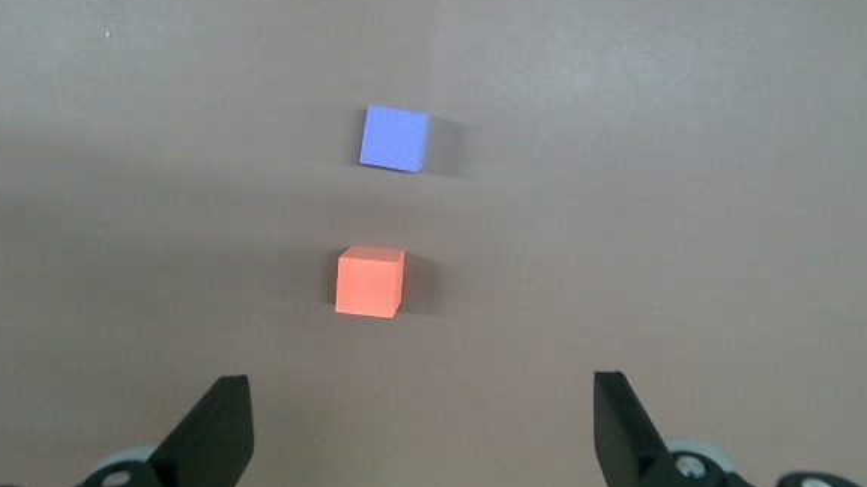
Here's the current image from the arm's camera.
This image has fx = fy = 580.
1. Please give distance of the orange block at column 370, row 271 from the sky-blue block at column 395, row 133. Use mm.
148 millimeters
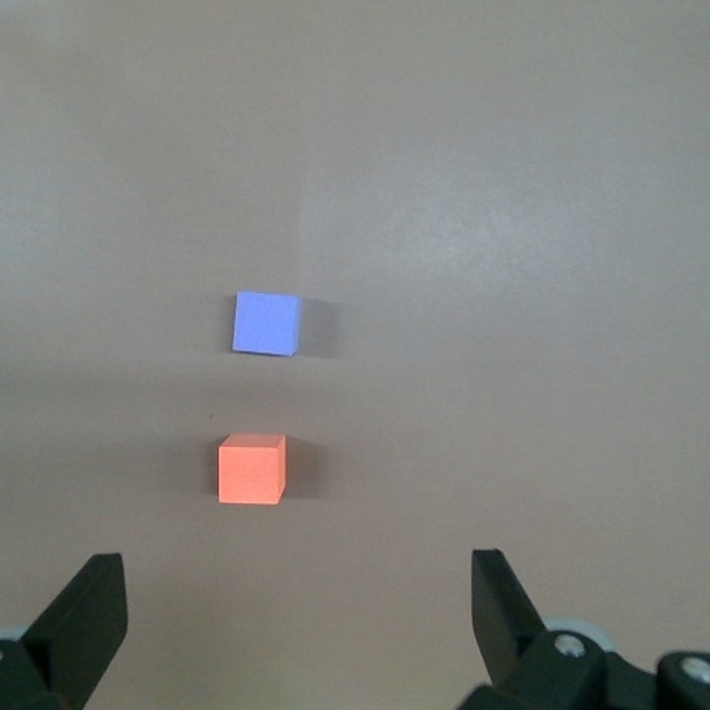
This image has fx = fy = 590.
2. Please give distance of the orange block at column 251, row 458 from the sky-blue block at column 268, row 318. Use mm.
147 millimeters
